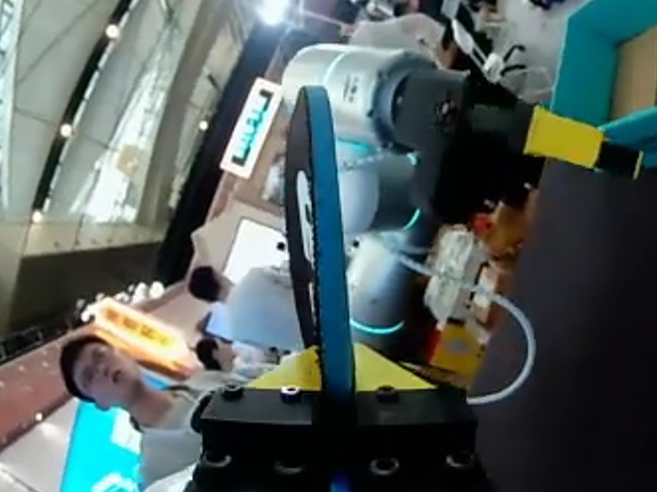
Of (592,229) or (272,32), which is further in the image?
(272,32)

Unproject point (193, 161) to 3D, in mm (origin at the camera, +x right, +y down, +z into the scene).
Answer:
(-2568, -1550, 7517)

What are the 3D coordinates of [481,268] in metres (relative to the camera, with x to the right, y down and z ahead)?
(0.707, 0.118, 1.856)

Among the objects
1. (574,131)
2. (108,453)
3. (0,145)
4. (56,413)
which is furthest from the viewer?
(0,145)

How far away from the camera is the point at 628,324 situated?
49.3cm

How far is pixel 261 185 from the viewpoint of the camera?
7.568 metres

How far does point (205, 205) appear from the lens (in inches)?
307.80

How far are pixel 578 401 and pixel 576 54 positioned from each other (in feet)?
2.057

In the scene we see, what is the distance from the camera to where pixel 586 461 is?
468mm

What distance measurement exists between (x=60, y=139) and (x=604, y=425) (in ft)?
20.598

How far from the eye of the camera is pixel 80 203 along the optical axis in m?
5.561

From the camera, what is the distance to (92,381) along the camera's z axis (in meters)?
0.944

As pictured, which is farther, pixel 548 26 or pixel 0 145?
pixel 0 145

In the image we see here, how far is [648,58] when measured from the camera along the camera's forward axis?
53.7 centimetres

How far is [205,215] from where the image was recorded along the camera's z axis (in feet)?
26.002

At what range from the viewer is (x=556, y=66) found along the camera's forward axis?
2463mm

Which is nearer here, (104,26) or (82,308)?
(104,26)

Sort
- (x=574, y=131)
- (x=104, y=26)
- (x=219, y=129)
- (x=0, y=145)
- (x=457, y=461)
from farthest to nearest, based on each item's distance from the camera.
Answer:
(x=219, y=129), (x=104, y=26), (x=0, y=145), (x=574, y=131), (x=457, y=461)

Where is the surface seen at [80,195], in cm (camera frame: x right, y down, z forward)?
(-376.3, -65.6, 550.7)

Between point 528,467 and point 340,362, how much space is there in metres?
0.702

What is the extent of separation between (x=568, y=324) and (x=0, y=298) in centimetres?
595.6

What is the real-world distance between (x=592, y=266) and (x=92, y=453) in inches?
68.20

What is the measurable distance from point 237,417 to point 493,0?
5135mm
